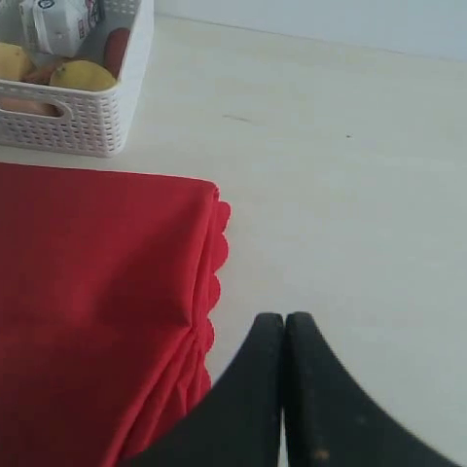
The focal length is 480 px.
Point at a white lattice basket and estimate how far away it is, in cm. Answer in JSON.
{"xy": [59, 122], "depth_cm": 40.3}
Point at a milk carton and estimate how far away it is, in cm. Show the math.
Position in the image: (61, 20)
Opposite edges: (23, 29), (92, 29)
Apparent size = 92 - 23 = 69 px
Actual size ~ 6.5 cm
Depth = focal length * actual size / apparent size = 480 * 6.5 / 69 = 45.2 cm
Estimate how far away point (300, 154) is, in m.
0.496
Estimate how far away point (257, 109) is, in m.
0.521
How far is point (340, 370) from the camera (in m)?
0.089
